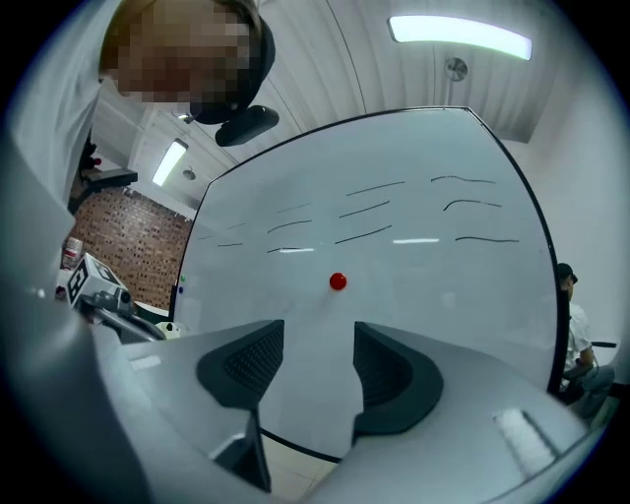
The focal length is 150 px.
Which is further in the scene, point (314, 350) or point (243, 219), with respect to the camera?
point (243, 219)

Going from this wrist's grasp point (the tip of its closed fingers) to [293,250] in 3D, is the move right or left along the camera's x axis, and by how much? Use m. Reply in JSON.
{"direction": "left", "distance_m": 0.040}

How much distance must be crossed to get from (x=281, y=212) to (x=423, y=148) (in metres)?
0.389

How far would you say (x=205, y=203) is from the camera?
63.9 cm

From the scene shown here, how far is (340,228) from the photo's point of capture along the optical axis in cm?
28.5

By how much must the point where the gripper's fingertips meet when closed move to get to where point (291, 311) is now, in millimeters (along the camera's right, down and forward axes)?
(-38, 63, 157)

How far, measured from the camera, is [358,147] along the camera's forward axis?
34.8 centimetres

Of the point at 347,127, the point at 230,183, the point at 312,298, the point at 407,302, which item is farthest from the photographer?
the point at 230,183

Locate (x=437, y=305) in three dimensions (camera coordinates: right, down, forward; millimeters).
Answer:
(175, 81, 171)

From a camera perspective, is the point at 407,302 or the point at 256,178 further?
the point at 256,178

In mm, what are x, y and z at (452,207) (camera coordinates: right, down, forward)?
(238, -74, 201)

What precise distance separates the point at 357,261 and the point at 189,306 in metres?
0.581

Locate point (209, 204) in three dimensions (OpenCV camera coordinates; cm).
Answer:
(-51.3, -21.7, 60.8)

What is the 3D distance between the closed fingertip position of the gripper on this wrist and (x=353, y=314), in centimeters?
13.8

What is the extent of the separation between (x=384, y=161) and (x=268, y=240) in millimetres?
336

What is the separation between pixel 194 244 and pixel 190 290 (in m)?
0.209

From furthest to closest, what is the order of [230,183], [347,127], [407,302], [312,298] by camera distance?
1. [230,183]
2. [347,127]
3. [312,298]
4. [407,302]

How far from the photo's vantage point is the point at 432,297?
17.8cm

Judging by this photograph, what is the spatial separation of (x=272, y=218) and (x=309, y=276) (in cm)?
19.9

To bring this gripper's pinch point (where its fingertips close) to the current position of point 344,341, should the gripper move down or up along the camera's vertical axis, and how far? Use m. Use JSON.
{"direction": "down", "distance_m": 0.089}

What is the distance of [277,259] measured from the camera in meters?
0.324

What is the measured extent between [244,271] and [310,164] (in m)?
0.348

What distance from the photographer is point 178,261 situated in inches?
92.37

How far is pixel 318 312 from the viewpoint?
9.56 inches

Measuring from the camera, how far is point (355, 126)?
389 millimetres

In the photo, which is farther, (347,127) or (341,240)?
(347,127)

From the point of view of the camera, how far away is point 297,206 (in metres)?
0.357
